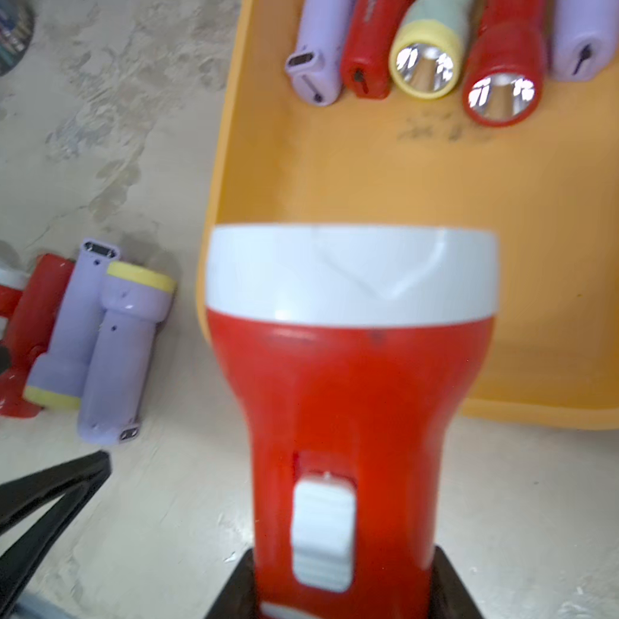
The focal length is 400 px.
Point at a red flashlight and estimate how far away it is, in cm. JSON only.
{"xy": [509, 51], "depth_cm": 23.2}
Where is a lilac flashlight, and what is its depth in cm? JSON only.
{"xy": [137, 291], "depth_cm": 28.6}
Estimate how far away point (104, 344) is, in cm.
28.8
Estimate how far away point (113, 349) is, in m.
0.29
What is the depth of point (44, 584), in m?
0.32
